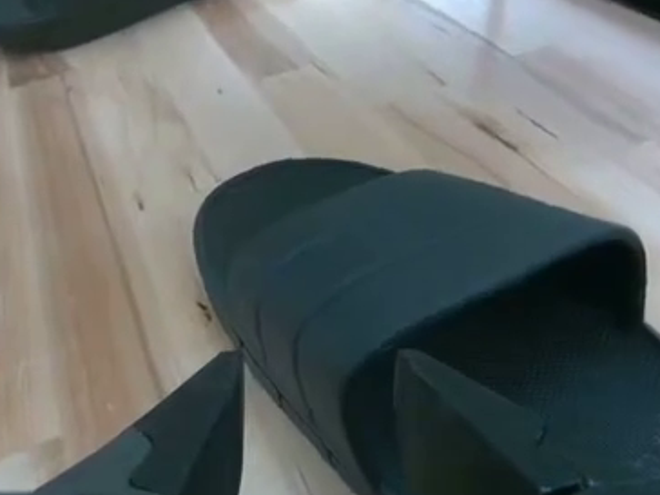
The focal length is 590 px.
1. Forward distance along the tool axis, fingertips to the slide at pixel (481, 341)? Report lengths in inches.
1.6in.
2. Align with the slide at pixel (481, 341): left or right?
Right.
